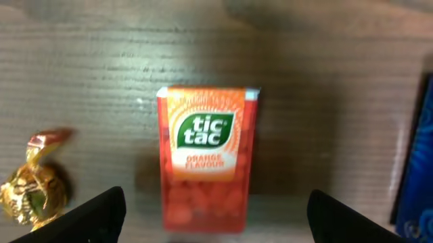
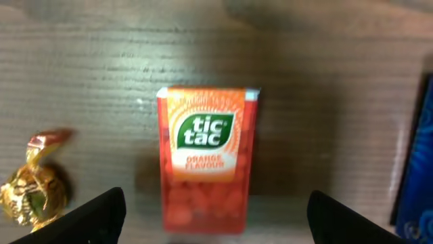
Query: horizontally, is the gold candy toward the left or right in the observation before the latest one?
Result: left
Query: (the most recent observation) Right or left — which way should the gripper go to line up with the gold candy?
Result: left
